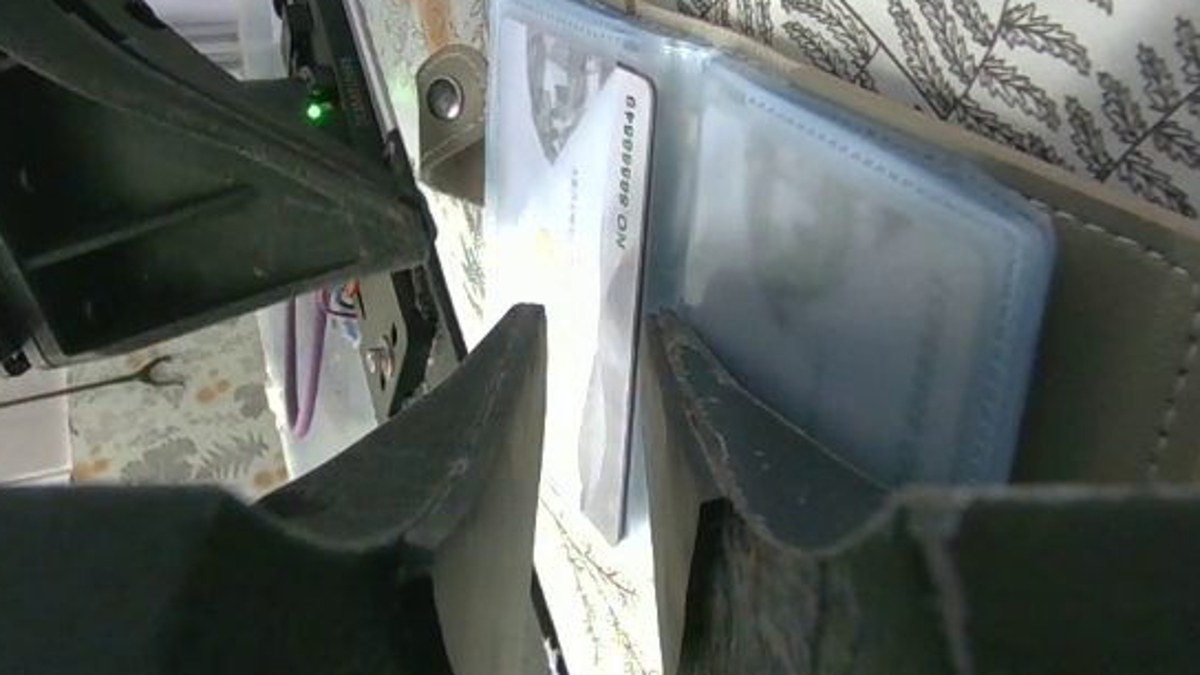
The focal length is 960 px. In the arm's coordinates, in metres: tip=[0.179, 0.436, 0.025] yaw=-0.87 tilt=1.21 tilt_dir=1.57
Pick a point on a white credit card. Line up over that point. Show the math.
White credit card: at (572, 102)
Spot straight below the gripper: (691, 307)
Error right in the picture ≈ -0.021 m
Error up in the picture ≈ 0.032 m
Picture right, in the arm's axes = (cos(yaw), sin(yaw)) = (cos(-0.87), sin(-0.87)) = (0.645, -0.764)
Picture up, in the arm's axes = (-sin(yaw), cos(yaw)) = (0.764, 0.645)
Move = error right · picture right + error up · picture up = -0.021 · (0.645, -0.764) + 0.032 · (0.764, 0.645) = (0.011, 0.037) m
Target = tip + move = (0.179, 0.436) + (0.011, 0.037) = (0.190, 0.473) m
Distance to move = √(0.011² + 0.037²) = 0.039 m
Lined up already (within 0.02 m)? 0.039 ≥ 0.02, so no
